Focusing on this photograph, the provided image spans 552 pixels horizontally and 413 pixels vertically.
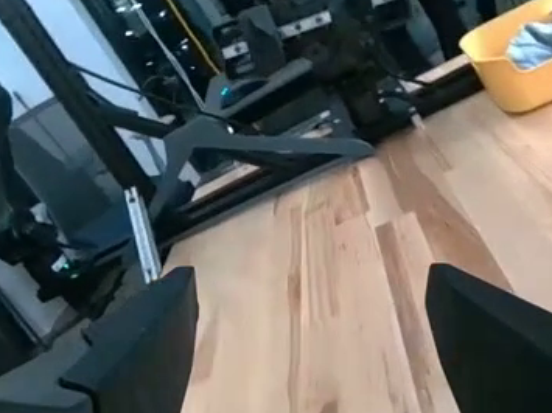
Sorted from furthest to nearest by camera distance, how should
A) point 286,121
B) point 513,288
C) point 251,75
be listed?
point 286,121 → point 251,75 → point 513,288

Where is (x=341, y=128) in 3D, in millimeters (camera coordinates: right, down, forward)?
(100, -120, 769)

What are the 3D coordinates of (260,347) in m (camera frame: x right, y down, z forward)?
(-0.015, 0.131, 0.474)

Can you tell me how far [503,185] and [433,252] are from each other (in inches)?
4.04

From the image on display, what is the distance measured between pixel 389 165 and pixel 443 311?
56.8cm

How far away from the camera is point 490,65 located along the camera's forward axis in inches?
22.28

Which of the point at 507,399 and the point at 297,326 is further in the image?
the point at 297,326

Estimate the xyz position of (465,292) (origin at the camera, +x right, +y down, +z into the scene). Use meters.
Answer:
(0.034, 0.015, 0.089)

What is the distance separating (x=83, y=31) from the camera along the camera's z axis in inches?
132.41

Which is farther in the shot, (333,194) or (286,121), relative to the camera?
(286,121)

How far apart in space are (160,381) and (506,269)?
0.372 meters

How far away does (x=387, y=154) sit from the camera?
2.216ft

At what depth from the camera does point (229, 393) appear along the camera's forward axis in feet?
1.452

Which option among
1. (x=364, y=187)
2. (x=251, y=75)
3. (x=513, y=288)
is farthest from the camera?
(x=364, y=187)

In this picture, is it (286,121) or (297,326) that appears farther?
(286,121)

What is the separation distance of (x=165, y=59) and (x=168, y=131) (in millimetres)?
3146

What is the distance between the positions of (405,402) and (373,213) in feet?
0.858

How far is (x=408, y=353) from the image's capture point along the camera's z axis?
1.231 feet

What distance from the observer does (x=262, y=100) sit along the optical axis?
1146mm

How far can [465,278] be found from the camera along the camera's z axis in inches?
3.76

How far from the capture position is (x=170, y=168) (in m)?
0.743

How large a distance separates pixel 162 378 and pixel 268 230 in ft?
1.932

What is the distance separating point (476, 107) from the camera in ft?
2.150
